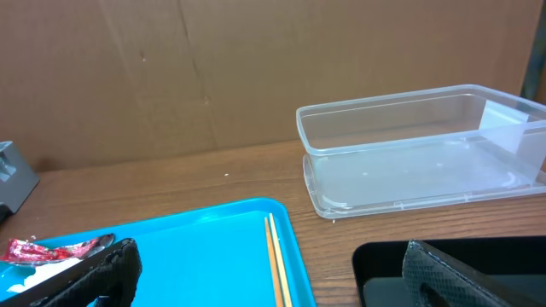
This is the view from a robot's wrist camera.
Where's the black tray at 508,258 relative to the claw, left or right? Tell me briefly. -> From what I can see, right.
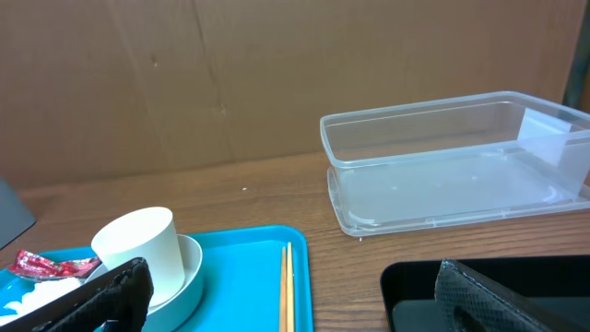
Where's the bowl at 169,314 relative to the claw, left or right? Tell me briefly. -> From what I can see, left.
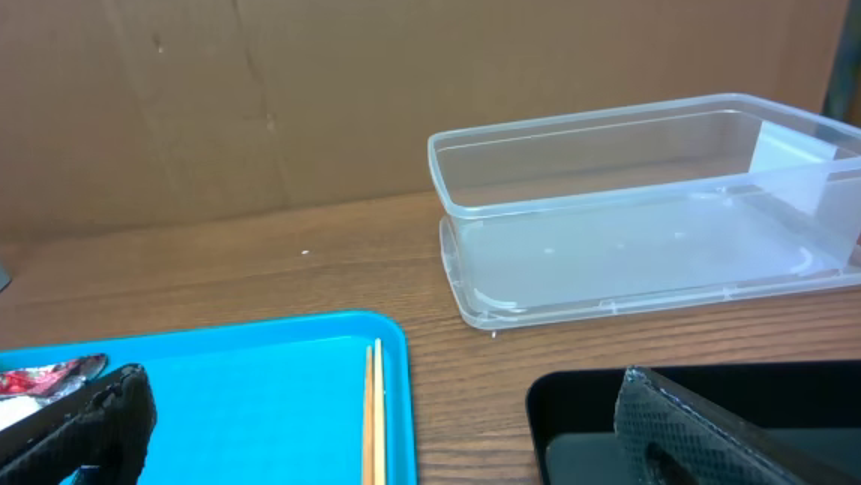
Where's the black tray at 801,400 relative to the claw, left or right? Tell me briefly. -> From what I can see, right.
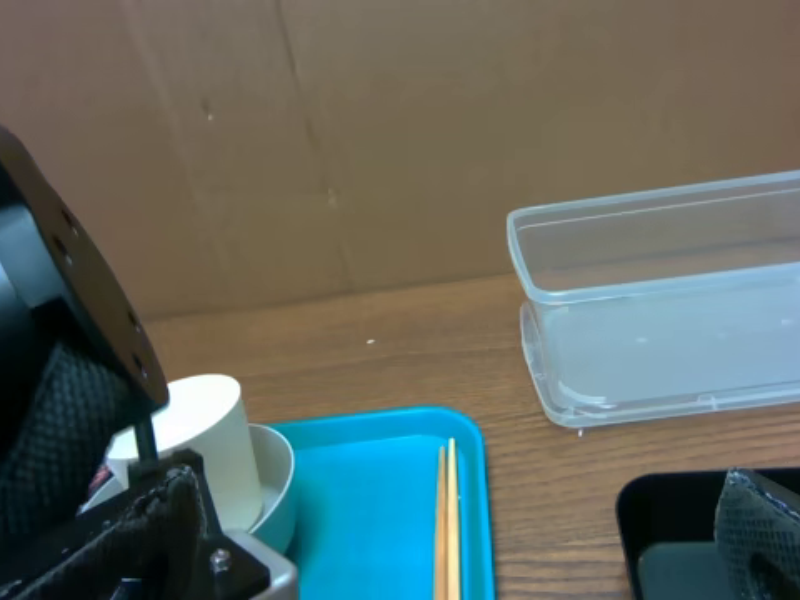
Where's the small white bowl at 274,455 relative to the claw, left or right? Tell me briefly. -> From what I can see, left.
